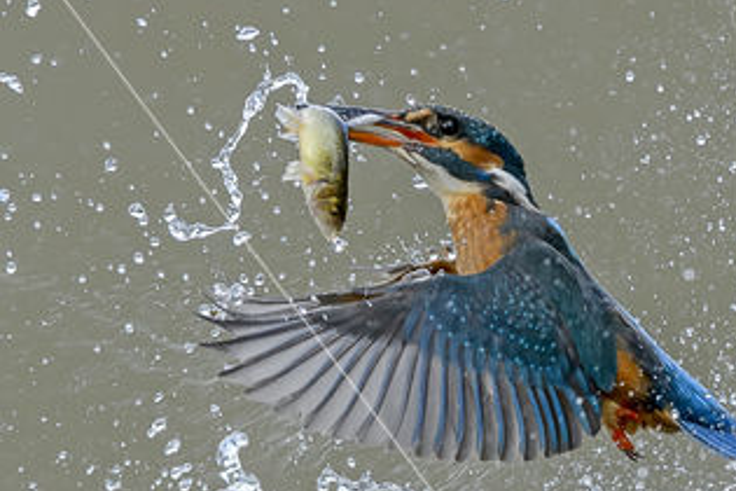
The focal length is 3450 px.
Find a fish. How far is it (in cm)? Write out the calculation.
Position in the image: (318, 162)
Endpoints: (304, 106), (335, 237)
Size in pixels = sqrt((335 - 304)^2 + (237 - 106)^2) = 135 px
Real size ≈ 4.0 cm
Distance = focal length * real size / size in pixels = 3450 * 4.0 / 135 = 102.2 cm
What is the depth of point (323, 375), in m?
1.07
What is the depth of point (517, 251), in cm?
111.1
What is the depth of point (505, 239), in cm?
111.3
